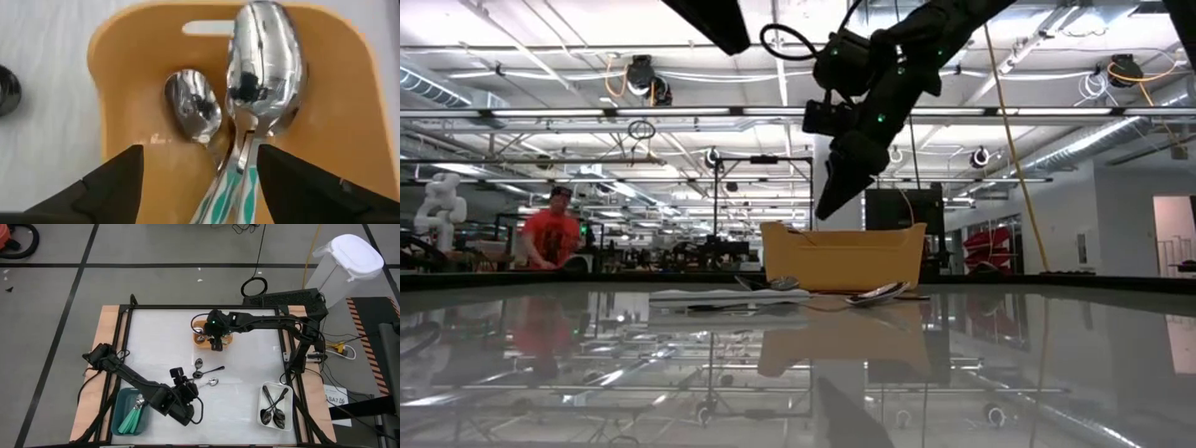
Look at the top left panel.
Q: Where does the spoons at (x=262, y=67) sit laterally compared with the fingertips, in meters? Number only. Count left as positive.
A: -0.032
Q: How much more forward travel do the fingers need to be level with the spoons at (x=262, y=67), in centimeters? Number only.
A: 3.5
